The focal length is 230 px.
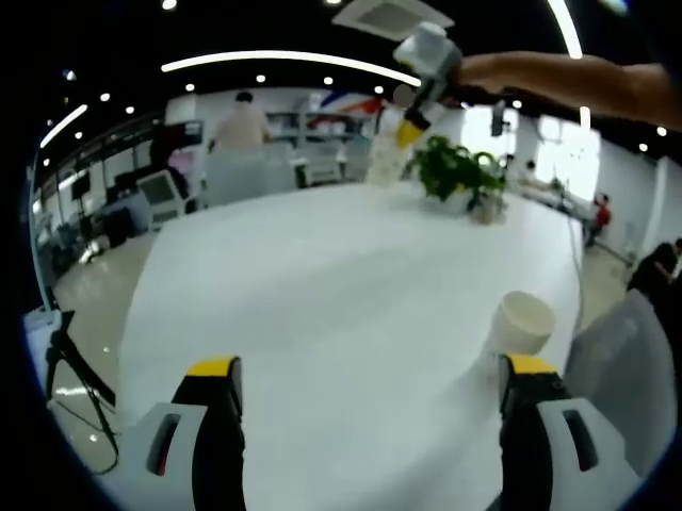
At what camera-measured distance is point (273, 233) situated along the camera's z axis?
601 mm

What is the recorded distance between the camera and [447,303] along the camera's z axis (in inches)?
14.63

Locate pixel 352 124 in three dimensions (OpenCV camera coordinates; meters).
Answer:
(-0.280, -3.259, 4.641)

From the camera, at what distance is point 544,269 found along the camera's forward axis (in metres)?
0.492

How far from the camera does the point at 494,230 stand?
73.3cm

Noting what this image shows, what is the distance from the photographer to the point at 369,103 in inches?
200.04

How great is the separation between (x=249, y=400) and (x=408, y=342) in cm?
22.0

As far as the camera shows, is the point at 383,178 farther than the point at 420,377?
Yes

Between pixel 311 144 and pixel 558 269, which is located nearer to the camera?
pixel 558 269

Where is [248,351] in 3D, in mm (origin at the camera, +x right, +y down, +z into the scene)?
(-155, 120, 260)

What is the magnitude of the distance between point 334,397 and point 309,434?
54 millimetres

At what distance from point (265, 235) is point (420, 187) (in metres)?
1.019

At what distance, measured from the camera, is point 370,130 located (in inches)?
203.90

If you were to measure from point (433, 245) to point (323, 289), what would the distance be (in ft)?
1.077

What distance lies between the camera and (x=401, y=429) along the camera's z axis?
18.6cm

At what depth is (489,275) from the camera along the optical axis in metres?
0.461

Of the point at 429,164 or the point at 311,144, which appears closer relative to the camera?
the point at 429,164
